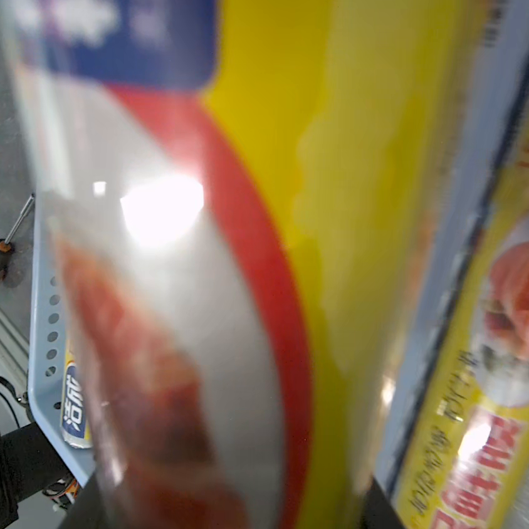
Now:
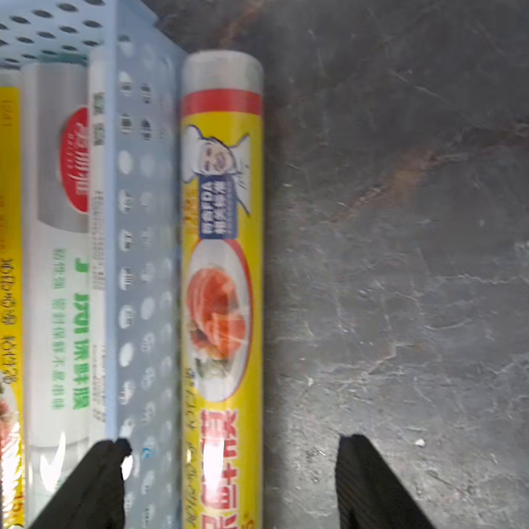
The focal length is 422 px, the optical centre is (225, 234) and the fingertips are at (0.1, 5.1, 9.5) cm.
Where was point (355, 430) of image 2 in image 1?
out of view
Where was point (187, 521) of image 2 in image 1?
[408, 504]
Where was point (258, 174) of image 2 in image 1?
out of view
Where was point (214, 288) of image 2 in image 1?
out of view
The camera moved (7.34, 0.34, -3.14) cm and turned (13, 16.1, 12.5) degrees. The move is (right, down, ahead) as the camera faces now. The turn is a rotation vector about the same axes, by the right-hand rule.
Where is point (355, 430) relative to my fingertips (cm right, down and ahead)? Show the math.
In image 1: out of view, so can't triangulate
Depth by eye ≈ 20.3 cm
Right of the camera ≈ 6.2 cm
Down from the camera ≈ 8.8 cm
From the fingertips = (right, down, depth) - fingertips = (6.2, 8.8, 20.3) - (0.1, 5.1, 9.5) = (6.1, 3.7, 10.8) cm
Is that point where the fingertips would close? no
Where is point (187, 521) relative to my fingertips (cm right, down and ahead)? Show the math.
In image 1: (408, 504)
Lens distortion: small
With the camera's turn undone = (408, 504) rotated by (-13, -16.1, -12.5) degrees = (365, 583)
Shift in x = 365 - 187 = 178 px
Pixels from centre = 365 - 225 = 140 px
Depth = (focal length · move right - pixels from centre · move ahead) / shift = (422 · 7.34 - 140 · (-3.14)) / 178 = (3097.48 - (-439.6)) / 178 = 3537.08 / 178 = 19.9 cm
Right of the camera ≈ -1.8 cm
Down from the camera ≈ 12.7 cm
From the fingertips = (right, down, depth) - fingertips = (-1.8, 12.7, 19.9) - (0.1, 5.1, 9.5) = (-1.9, 7.6, 10.4) cm
Is that point where the fingertips would close? no
